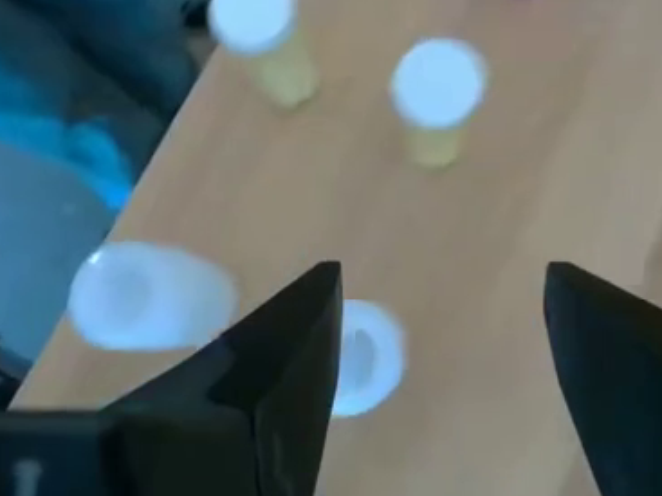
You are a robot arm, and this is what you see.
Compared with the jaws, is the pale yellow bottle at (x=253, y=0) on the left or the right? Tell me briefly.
Relative to the gripper, the pale yellow bottle at (x=253, y=0) is on the left.
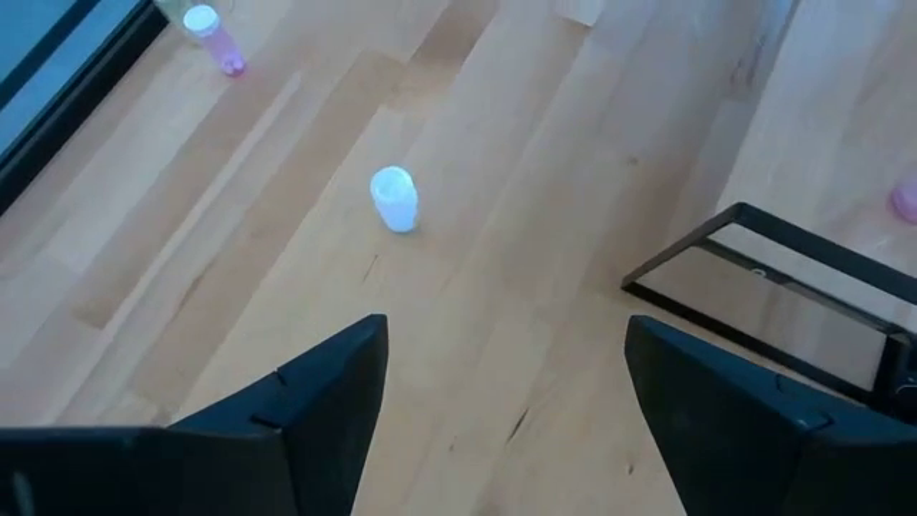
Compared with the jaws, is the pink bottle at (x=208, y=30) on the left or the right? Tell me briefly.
Relative to the gripper, the pink bottle at (x=208, y=30) is on the left.
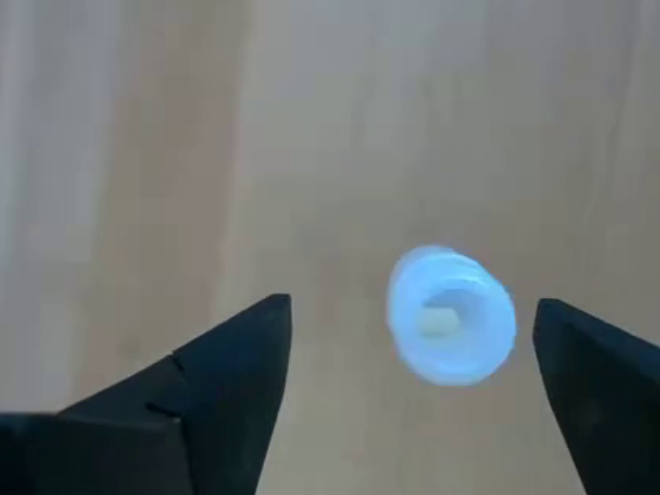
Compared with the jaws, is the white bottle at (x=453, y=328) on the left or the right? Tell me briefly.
Relative to the gripper, the white bottle at (x=453, y=328) is on the right.
